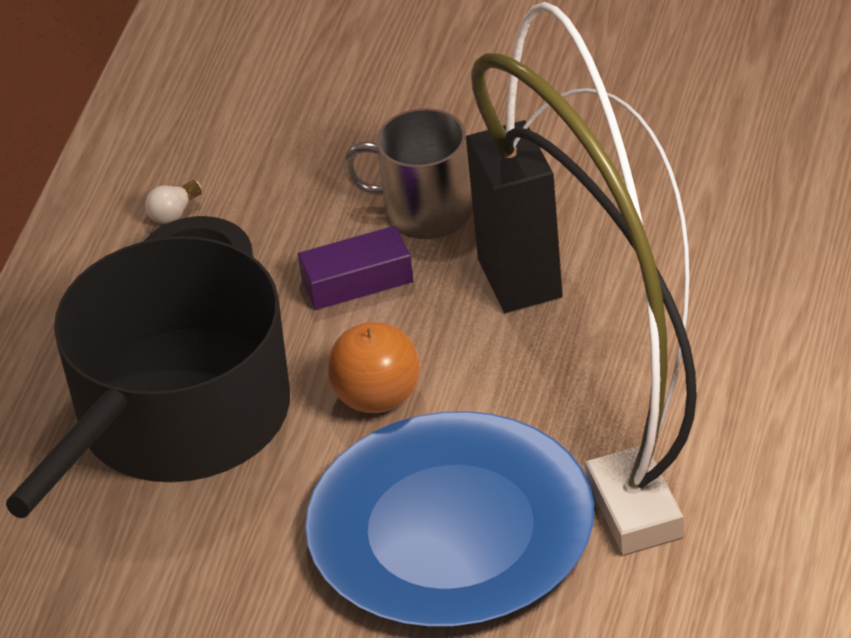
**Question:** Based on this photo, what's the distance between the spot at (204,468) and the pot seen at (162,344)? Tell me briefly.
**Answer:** 0.2 m

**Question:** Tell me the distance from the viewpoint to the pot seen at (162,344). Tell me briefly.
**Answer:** About 2.9 m from the camera.

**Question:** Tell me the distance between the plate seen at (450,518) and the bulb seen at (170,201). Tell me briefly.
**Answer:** Straight line: 0.5 m.

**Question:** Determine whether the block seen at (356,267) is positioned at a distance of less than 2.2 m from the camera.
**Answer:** no

